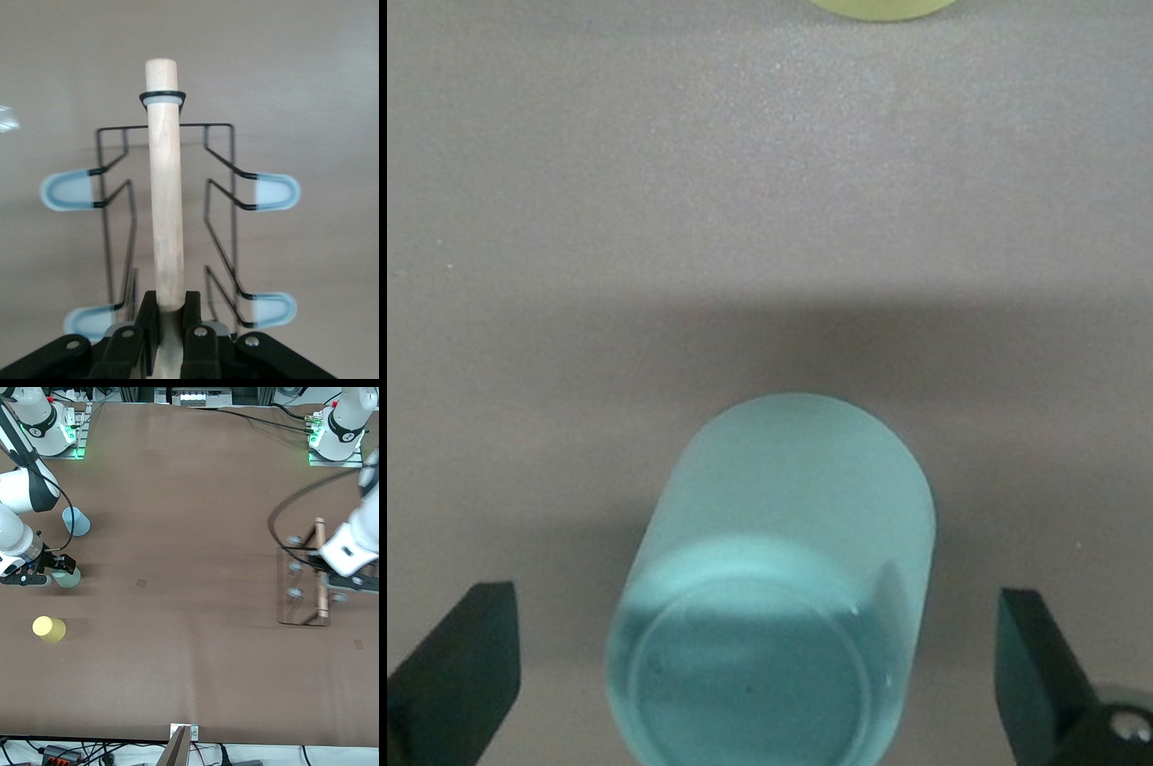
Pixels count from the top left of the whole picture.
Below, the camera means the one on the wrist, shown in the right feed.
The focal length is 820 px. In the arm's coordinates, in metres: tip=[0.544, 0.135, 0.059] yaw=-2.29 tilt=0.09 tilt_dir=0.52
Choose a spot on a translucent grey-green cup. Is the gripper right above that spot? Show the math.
Translucent grey-green cup: pixel (773, 619)
Where the gripper would land: (766, 609)
Error right in the picture ≈ 0.004 m
Error up in the picture ≈ 0.008 m
Picture right, in the arm's axes = (cos(yaw), sin(yaw)) = (cos(-2.29), sin(-2.29)) = (-0.659, -0.752)
Picture up, in the arm's axes = (-sin(yaw), cos(yaw)) = (0.752, -0.659)
Move = error right * picture right + error up * picture up = 0.004 * (-0.659, -0.752) + 0.008 * (0.752, -0.659) = (0.003, -0.008) m
New position = tip + move = (0.544, 0.135) + (0.003, -0.008) = (0.547, 0.127) m
Distance to move = sqrt(0.003^2 + (-0.008)^2) = 0.009 m
Lined up (within 0.02 m)? 0.009 < 0.02, so yes
